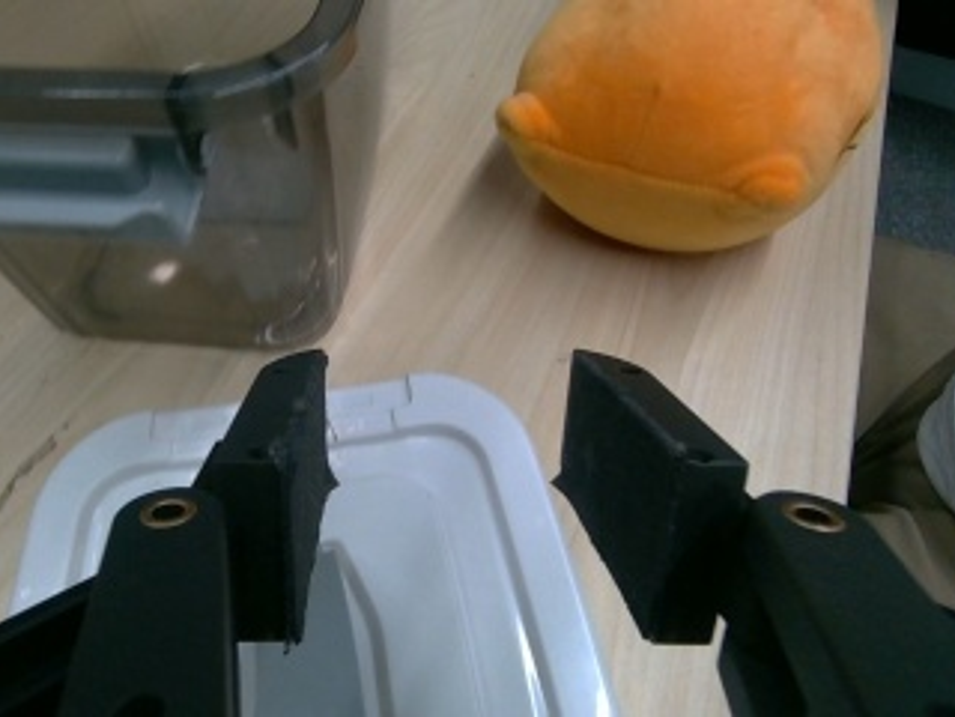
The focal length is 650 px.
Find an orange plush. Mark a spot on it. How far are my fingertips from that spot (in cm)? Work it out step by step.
Where the fingertips would meet: at (446, 401), depth ≈ 11.4 cm
Orange plush: at (681, 115), depth ≈ 21.3 cm
Ahead = object depth - fingertip depth = 21.3 - 11.4 = 9.9 cm
Right of the fingertips ≈ 8.6 cm
Down from the fingertips ≈ -8.8 cm
Distance = √(ahead² + right² + down²) = √(9.9² + 8.6² + (-8.8)²) = 15.8 cm
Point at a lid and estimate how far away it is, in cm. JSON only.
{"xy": [473, 631], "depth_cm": 18.6}
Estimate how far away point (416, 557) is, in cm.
19.9
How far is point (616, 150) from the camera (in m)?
0.227
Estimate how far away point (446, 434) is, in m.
0.224
